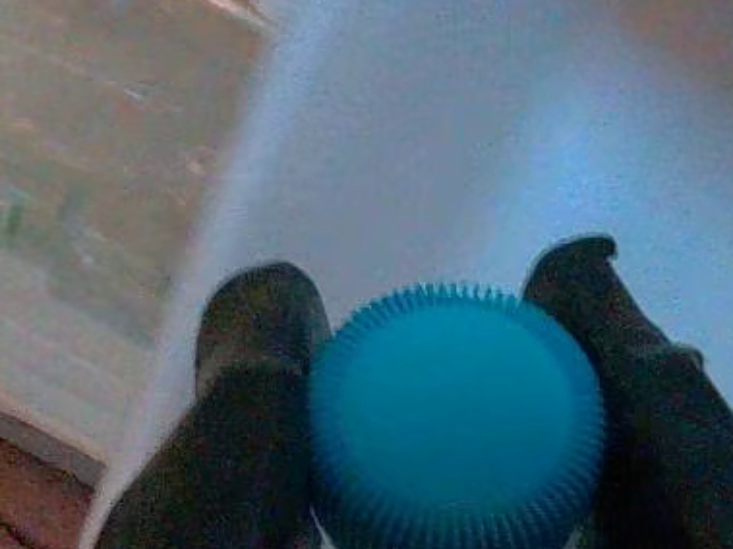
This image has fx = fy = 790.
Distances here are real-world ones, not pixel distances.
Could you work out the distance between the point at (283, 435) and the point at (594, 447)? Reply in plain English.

The distance from the point at (283, 435) to the point at (594, 447) is 2.8 centimetres.

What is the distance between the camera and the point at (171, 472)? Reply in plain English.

The point at (171, 472) appears at a camera distance of 6.2 centimetres.

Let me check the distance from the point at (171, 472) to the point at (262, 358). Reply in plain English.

From the point at (171, 472) to the point at (262, 358) it is 1.7 centimetres.

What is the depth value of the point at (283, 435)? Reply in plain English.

The depth of the point at (283, 435) is 6.7 centimetres.

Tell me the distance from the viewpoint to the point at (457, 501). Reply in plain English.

Relative to the camera, the point at (457, 501) sits at a depth of 6.9 centimetres.

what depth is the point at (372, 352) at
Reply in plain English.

The z-distance from the camera to the point at (372, 352) is 7.8 centimetres.

